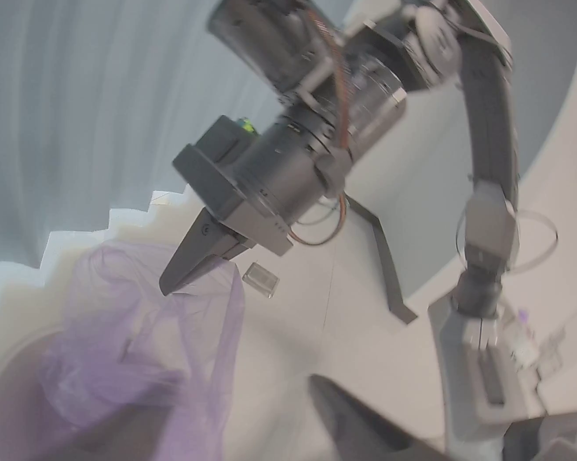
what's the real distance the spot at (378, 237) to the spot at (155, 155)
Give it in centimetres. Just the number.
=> 162.8
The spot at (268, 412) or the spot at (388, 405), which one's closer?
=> spot at (268, 412)
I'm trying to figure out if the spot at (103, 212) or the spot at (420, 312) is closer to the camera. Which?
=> spot at (103, 212)
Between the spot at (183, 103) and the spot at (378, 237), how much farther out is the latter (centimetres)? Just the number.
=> 114.8
